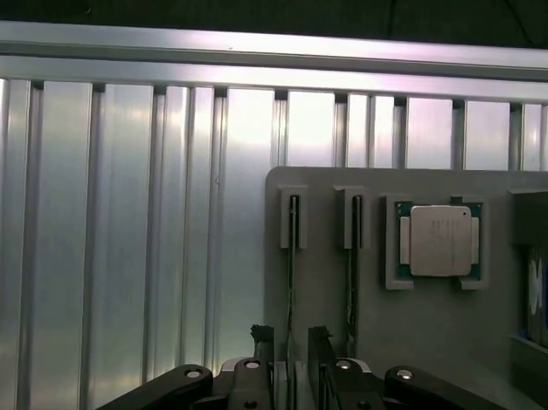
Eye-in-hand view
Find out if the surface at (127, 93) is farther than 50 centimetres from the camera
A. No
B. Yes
A
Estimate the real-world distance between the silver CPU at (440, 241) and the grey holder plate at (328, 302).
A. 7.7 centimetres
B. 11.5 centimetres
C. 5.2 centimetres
A
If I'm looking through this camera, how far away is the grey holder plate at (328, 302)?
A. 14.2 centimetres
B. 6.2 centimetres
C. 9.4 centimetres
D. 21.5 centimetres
D
